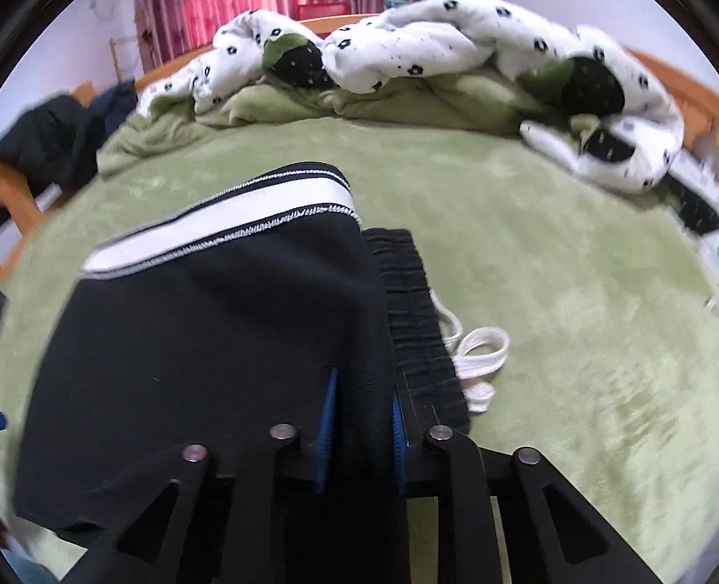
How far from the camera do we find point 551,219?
0.893 ft

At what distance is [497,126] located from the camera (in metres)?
0.436

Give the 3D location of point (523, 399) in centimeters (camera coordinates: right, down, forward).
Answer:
(10.3, 6.6, 15.3)

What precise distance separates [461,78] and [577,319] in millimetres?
439

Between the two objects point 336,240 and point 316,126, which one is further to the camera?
point 316,126

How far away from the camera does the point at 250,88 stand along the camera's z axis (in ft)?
1.652

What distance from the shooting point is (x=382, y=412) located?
10.3 cm

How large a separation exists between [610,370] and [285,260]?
23.8 cm

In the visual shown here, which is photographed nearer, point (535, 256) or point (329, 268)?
point (329, 268)

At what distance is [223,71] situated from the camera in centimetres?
45.4

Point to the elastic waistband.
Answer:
(414, 312)

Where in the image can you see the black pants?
[206,349]

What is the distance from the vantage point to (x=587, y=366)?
159 mm

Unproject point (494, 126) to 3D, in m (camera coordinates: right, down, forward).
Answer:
(0.249, -0.311, 0.440)

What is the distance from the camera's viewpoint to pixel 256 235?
16.2 centimetres

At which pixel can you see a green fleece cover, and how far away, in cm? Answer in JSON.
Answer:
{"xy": [571, 288], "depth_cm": 20.6}

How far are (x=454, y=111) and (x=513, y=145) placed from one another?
12.6 centimetres

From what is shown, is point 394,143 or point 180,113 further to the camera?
point 180,113

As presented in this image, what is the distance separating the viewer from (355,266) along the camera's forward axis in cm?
13.8
